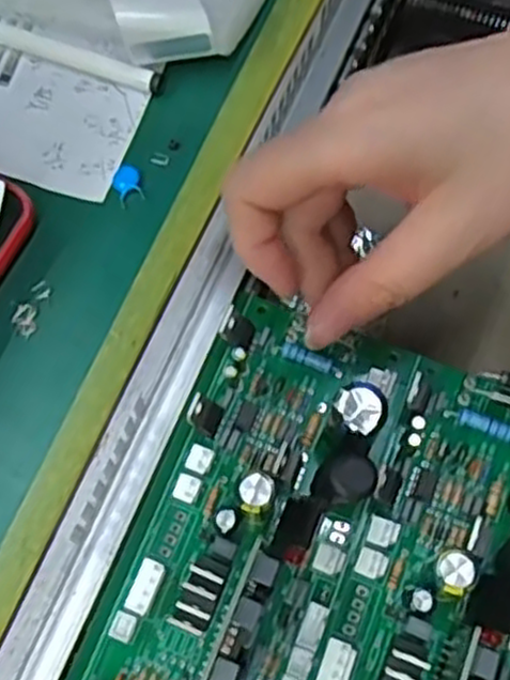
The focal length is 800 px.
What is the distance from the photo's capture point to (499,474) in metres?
0.255

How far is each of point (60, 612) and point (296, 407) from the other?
0.317 ft

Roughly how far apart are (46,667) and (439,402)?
0.147 meters

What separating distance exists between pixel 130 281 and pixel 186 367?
3.4 cm

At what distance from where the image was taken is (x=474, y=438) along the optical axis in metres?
0.259

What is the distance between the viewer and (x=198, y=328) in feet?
0.875

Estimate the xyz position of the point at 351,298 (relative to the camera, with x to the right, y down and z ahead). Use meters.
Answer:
(0.028, -0.012, 0.239)

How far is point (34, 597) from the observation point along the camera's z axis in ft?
0.754

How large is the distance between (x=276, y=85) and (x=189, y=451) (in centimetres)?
13.2

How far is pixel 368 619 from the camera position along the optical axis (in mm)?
237

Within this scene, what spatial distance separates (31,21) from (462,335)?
0.737 ft

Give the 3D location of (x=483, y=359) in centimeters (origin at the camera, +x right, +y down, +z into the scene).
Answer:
(10.3, 0.9, 36.6)

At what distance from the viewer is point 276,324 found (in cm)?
26.8

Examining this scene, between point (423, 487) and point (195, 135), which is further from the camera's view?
point (195, 135)

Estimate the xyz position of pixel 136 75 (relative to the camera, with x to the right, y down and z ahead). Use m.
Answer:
(-0.043, -0.096, 0.290)

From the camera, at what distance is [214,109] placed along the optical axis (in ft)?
0.946

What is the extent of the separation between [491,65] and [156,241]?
0.115 meters

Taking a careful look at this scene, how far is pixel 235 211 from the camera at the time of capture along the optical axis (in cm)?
23.7

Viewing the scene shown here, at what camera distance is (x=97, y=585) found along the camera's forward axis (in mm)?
237

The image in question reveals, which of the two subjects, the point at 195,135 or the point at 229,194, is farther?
the point at 195,135
